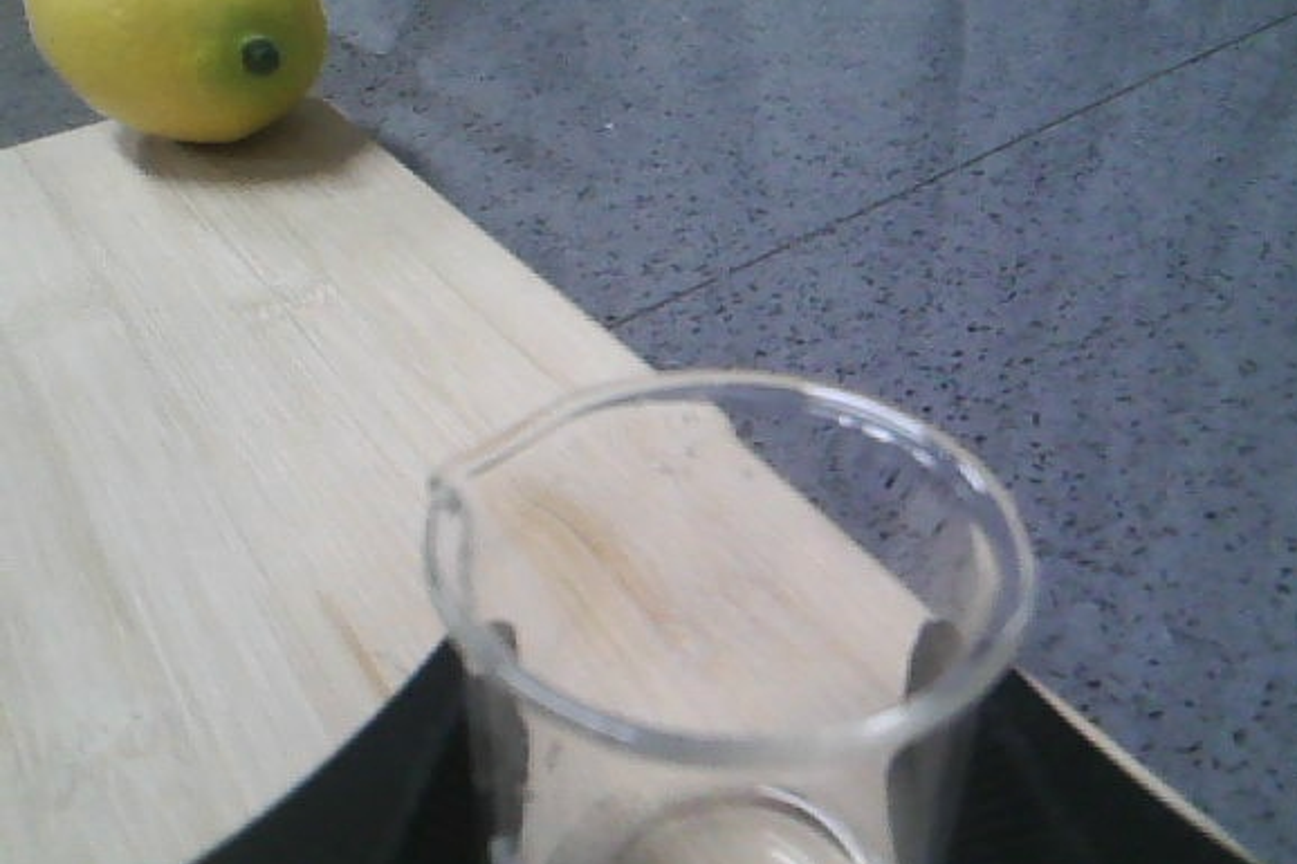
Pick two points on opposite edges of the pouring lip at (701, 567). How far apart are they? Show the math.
Physical size: about 10.0 cm
Edges: (427, 567), (1035, 567)
Size in pixels = 1035 - 427 = 608 px
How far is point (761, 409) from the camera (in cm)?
22.5
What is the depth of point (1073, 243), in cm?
27.4
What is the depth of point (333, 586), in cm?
17.1
